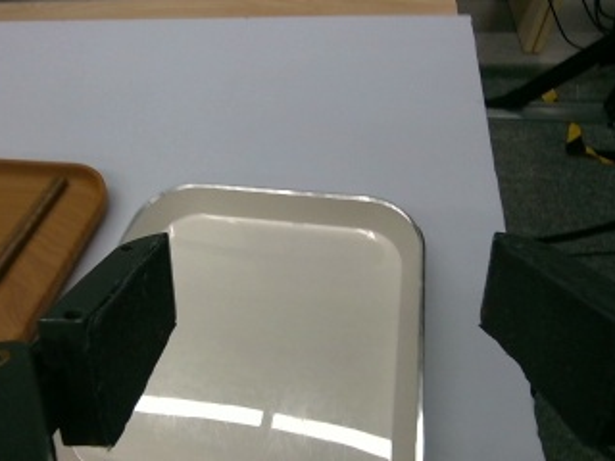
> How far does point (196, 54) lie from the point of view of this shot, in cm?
35.5 cm
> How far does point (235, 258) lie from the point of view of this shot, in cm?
22.0 cm
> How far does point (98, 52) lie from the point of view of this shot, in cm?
37.1 cm
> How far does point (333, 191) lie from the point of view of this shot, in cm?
24.5 cm
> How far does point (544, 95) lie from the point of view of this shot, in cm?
123.4 cm
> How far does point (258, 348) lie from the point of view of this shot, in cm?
18.8 cm
